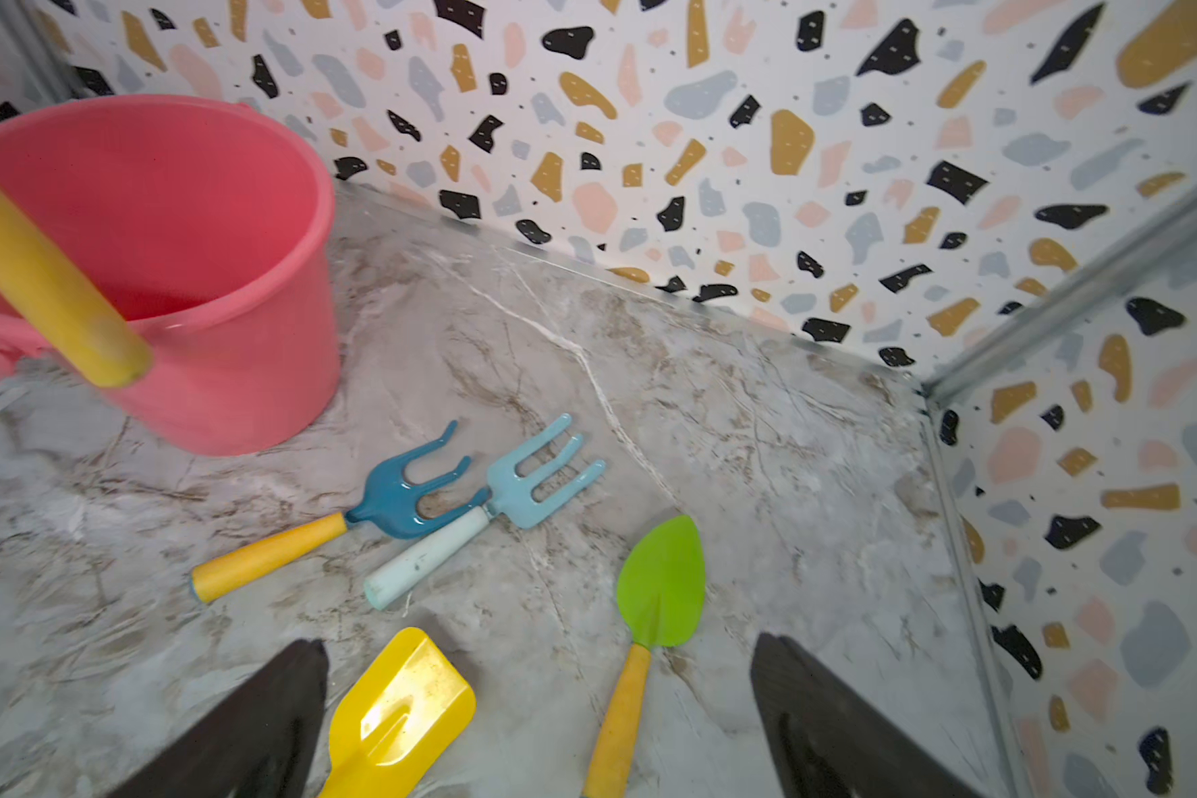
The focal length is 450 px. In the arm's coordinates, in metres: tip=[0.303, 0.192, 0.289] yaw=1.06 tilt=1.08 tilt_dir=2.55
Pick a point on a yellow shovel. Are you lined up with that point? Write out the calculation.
Yellow shovel: at (407, 706)
Going straight down, the gripper lands at: (489, 720)
Offset right in the image ≈ -0.056 m
Offset up in the image ≈ 0.006 m
Image right, in the arm's axes = (cos(yaw), sin(yaw)) = (cos(1.06), sin(1.06)) = (0.489, 0.872)
Image up, in the arm's axes = (-sin(yaw), cos(yaw)) = (-0.872, 0.489)
Move = offset right × image right + offset up × image up = -0.056 × (0.489, 0.872) + 0.006 × (-0.872, 0.489) = (-0.033, -0.046) m
New position = tip + move = (0.303, 0.192) + (-0.033, -0.046) = (0.270, 0.146) m
Length of the move = √((-0.033)² + (-0.046)²) = 0.057 m
Lined up (within 0.02 m)? 0.057 ≥ 0.02, so no
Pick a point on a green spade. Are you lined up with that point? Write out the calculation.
Green spade: at (664, 571)
Going straight down, the gripper lands at: (489, 720)
Offset right in the image ≈ 0.139 m
Offset up in the image ≈ 0.100 m
Image right, in the arm's axes = (cos(yaw), sin(yaw)) = (cos(1.06), sin(1.06)) = (0.489, 0.872)
Image up, in the arm's axes = (-sin(yaw), cos(yaw)) = (-0.872, 0.489)
Move = offset right × image right + offset up × image up = 0.139 × (0.489, 0.872) + 0.100 × (-0.872, 0.489) = (-0.019, 0.170) m
New position = tip + move = (0.303, 0.192) + (-0.019, 0.170) = (0.284, 0.362) m
Length of the move = √((-0.019)² + 0.170²) = 0.171 m
Lined up (within 0.02 m)? 0.171 ≥ 0.02, so no
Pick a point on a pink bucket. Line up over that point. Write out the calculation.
Pink bucket: at (178, 192)
Going straight down, the gripper lands at: (489, 720)
Offset right in the image ≈ -0.273 m
Offset up in the image ≈ 0.313 m
Image right, in the arm's axes = (cos(yaw), sin(yaw)) = (cos(1.06), sin(1.06)) = (0.489, 0.872)
Image up, in the arm's axes = (-sin(yaw), cos(yaw)) = (-0.872, 0.489)
Move = offset right × image right + offset up × image up = -0.273 × (0.489, 0.872) + 0.313 × (-0.872, 0.489) = (-0.406, -0.085) m
New position = tip + move = (0.303, 0.192) + (-0.406, -0.085) = (-0.103, 0.107) m
Length of the move = √((-0.406)² + (-0.085)²) = 0.415 m
Lined up to begin with (within 0.02 m)? 0.415 ≥ 0.02, so no
